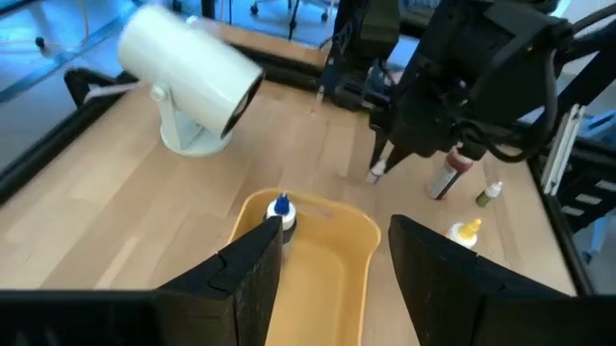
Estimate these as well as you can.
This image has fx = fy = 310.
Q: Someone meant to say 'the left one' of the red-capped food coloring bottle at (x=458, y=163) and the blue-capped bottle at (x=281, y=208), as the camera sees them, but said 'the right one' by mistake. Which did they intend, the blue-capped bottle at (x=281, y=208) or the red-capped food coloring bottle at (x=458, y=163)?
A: the blue-capped bottle
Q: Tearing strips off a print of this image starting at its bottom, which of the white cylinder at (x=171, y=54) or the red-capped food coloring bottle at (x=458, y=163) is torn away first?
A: the red-capped food coloring bottle
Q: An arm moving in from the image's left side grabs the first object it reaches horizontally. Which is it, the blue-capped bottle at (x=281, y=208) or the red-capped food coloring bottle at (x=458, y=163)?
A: the blue-capped bottle
